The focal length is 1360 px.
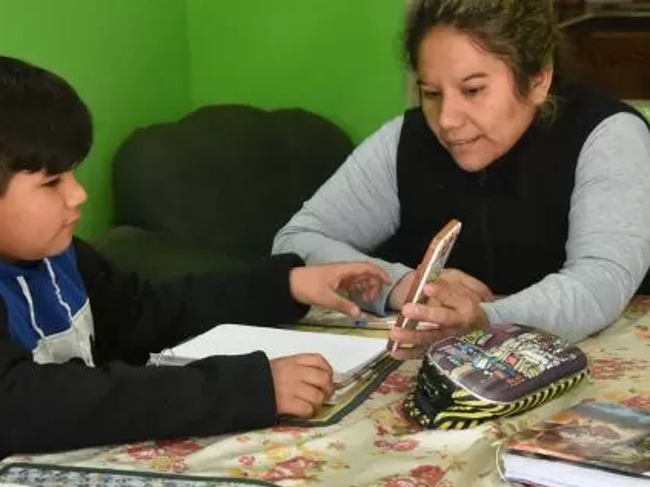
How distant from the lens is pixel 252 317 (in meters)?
2.01

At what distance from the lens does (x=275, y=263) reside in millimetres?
2035

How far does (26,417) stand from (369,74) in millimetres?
2190

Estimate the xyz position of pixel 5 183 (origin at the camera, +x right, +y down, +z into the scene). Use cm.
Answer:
(-38, -7, 163)

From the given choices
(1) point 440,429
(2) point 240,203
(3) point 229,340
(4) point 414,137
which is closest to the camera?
(1) point 440,429

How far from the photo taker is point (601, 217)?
2.09 meters

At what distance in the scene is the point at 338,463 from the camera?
1.47 m

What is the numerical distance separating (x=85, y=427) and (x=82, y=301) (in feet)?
1.33

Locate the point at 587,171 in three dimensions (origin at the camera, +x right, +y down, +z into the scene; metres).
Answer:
(0.41, -0.11, 2.15)

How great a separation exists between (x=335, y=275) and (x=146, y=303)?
0.29 metres

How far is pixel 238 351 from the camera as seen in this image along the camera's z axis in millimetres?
1818

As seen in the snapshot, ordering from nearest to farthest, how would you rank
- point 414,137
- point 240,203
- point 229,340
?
point 229,340 < point 414,137 < point 240,203

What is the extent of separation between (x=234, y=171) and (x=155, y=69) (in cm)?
40

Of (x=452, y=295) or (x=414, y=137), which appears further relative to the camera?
(x=414, y=137)

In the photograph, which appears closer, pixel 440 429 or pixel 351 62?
pixel 440 429

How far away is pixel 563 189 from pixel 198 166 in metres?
1.23

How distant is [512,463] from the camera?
1392mm

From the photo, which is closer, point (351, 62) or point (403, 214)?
point (403, 214)

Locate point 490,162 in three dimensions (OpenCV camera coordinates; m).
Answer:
(0.27, -0.13, 2.23)

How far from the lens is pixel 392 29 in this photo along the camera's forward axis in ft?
11.5

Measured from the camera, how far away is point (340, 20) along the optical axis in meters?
3.53

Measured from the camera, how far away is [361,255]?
7.36 ft

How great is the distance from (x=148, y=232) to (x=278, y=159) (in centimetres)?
40
